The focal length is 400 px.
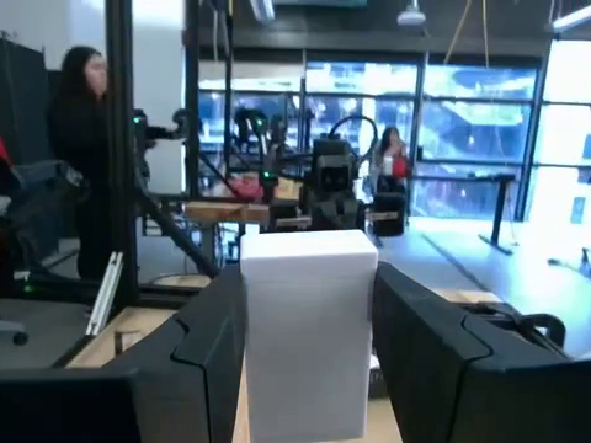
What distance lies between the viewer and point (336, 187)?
22.33 inches

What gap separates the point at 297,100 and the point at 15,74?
2.463 meters

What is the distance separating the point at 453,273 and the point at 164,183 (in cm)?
224.7

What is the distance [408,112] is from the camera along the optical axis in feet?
13.718

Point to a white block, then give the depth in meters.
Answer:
[305,325], 0.108 meters

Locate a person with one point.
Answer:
(83, 99)

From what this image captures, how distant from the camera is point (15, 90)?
2832 mm

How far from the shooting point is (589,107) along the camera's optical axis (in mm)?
4175

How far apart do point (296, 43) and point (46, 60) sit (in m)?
2.275

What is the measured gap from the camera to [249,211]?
172.3 centimetres

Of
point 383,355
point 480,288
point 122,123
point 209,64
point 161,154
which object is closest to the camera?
point 383,355

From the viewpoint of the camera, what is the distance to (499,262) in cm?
354.8

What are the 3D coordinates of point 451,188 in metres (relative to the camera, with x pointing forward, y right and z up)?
(4.377, 1.663, 0.351)

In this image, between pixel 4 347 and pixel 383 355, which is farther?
pixel 4 347

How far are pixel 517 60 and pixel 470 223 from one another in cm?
170.0

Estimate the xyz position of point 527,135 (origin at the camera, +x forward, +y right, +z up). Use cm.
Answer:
(425.7, 240.6, 89.0)

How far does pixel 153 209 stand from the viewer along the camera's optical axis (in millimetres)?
712

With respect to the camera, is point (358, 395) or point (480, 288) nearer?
point (358, 395)

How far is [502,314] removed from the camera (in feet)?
2.477
